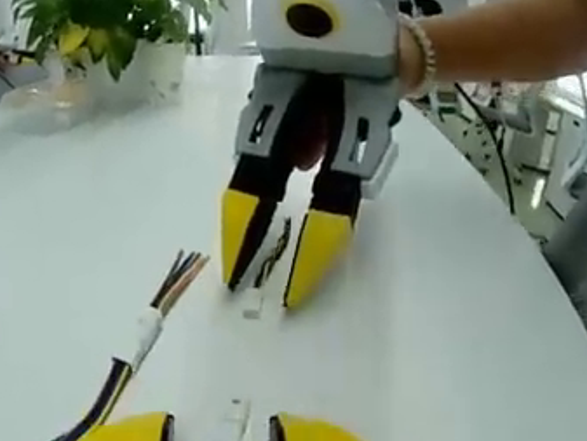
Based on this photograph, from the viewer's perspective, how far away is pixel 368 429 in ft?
0.425

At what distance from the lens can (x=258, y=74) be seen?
212 mm

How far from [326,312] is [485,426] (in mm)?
101

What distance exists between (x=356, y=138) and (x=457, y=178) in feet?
0.804

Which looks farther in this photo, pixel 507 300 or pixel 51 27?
pixel 51 27

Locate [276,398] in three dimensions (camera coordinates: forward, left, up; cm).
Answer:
(14.1, 0.5, -7.4)

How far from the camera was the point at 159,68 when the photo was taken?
57.1 centimetres

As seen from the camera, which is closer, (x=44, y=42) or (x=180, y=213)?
(x=180, y=213)

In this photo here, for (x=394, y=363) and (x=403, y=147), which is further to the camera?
(x=403, y=147)

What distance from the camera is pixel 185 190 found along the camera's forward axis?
30.4cm

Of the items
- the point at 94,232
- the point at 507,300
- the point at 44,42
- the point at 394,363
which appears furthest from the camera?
the point at 44,42

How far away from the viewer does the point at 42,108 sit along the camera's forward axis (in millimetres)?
493

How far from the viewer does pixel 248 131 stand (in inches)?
7.90

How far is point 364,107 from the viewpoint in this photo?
19.3 cm

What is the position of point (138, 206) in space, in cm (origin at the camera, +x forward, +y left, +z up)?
(27.5, 12.3, 1.2)

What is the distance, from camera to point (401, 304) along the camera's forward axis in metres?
0.199

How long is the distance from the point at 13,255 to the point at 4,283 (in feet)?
0.113

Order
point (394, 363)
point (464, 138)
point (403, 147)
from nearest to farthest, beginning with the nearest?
point (394, 363), point (403, 147), point (464, 138)

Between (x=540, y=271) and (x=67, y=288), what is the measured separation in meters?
0.331

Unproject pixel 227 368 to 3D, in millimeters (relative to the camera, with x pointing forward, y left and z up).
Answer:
(151, 28, -65)

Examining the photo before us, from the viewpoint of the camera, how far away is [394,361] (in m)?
0.162

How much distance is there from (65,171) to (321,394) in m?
0.347

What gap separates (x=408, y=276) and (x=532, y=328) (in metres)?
0.090
